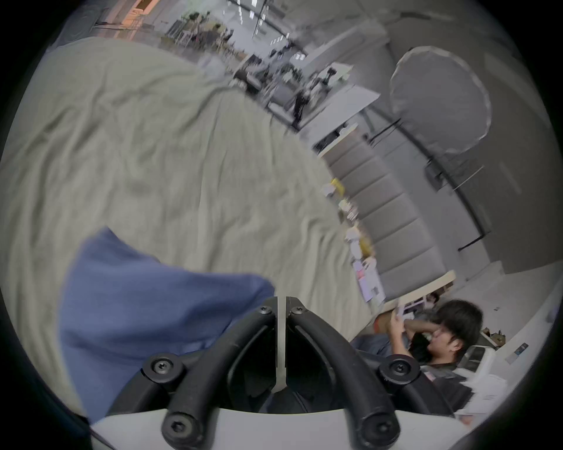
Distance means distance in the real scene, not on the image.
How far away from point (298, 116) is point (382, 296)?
2.93 meters

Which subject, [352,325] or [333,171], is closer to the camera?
[352,325]

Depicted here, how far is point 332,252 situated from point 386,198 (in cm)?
58.5

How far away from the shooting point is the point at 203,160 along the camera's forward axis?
0.837ft

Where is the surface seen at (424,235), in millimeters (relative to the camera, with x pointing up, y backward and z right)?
(-50, -633, 711)

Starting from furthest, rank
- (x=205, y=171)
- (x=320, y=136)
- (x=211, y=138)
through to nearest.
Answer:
1. (x=320, y=136)
2. (x=211, y=138)
3. (x=205, y=171)

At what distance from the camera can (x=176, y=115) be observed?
0.812 feet

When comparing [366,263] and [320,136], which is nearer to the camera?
[366,263]

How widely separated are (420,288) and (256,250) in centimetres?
84.1

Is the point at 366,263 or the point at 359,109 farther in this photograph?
the point at 359,109

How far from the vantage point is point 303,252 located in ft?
1.17

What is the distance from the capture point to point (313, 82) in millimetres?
2021

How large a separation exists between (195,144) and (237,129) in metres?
0.20

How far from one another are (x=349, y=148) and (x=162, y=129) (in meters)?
1.15

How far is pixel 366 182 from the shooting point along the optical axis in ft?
2.99

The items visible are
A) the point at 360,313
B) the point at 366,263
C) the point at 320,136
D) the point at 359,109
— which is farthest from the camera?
the point at 320,136

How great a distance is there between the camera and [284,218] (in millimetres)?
364

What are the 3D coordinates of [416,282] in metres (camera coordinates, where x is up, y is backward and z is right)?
(-0.280, -0.613, 0.658)

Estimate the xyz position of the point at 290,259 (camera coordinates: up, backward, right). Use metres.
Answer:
(-0.063, -0.309, 0.017)

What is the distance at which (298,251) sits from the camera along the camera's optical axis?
34.3cm

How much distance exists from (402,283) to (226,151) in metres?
0.91

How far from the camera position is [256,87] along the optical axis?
9.160 ft

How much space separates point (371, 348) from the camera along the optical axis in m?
0.73
